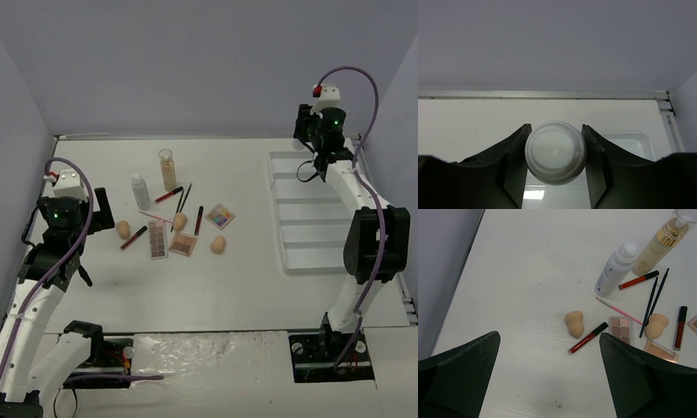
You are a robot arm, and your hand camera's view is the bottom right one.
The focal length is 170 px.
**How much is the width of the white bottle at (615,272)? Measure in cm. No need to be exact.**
4

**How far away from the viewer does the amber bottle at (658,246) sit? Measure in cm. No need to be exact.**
32

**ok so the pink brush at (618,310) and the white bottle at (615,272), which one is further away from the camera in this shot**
pink brush

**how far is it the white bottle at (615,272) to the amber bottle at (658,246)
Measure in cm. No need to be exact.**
11

